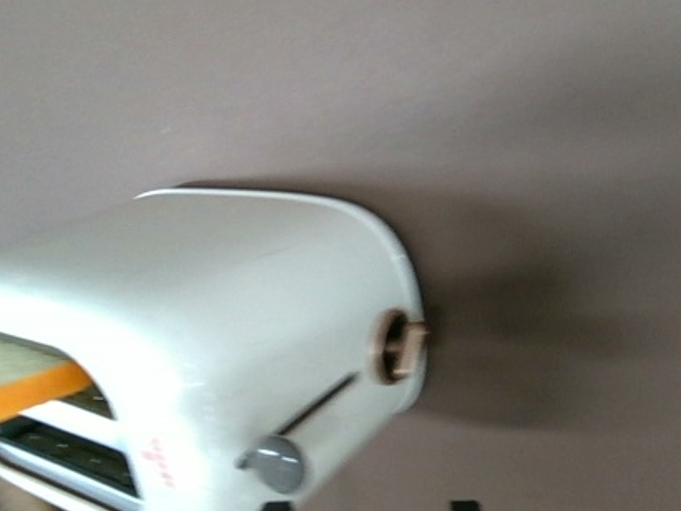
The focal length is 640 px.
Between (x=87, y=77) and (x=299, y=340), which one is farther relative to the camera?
(x=87, y=77)

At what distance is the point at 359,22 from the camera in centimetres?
32.1

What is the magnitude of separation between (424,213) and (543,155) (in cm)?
7.2

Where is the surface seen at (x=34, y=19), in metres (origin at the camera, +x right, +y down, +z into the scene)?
(-0.206, -0.160, 0.471)

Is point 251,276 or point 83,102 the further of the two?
point 83,102

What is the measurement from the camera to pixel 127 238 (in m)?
0.33

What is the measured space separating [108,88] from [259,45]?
14.0cm

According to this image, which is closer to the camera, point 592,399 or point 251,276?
point 251,276

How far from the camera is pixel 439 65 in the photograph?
30.2 cm

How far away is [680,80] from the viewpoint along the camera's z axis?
242 millimetres

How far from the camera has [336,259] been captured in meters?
0.30

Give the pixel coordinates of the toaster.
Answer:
[193,357]

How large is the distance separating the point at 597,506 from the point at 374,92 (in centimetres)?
25.0

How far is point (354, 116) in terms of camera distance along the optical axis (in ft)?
1.11

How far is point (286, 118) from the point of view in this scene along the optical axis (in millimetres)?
367

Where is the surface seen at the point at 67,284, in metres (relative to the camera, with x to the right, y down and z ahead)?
(-0.112, 0.013, 0.277)

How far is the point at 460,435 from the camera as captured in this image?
366 millimetres

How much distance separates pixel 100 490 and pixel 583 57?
0.29m
